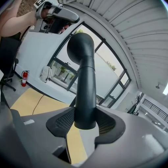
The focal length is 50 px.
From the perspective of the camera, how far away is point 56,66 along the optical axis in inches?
52.64

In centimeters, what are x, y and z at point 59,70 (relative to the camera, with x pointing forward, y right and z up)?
(139.7, -74.8, 42.4)

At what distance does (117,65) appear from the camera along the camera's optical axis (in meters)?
1.76

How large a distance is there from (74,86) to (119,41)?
2103 millimetres

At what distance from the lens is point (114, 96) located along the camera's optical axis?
2351mm

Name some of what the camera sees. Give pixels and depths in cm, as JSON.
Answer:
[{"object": "lamp stem", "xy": [85, 83], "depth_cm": 10.8}]

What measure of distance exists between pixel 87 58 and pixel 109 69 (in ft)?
6.41

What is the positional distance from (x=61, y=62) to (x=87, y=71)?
4.915ft

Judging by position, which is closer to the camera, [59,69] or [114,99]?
[59,69]

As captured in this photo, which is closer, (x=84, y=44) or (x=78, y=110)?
(x=78, y=110)

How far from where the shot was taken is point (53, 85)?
1361mm

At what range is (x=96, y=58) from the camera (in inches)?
59.20

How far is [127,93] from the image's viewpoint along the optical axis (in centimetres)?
204.7

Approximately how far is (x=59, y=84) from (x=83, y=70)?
160.8 centimetres

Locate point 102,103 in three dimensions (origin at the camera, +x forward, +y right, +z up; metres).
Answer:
(2.149, 0.845, -0.915)

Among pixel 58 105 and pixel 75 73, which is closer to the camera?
pixel 58 105

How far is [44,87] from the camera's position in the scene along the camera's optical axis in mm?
1199

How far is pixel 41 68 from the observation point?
104.0cm
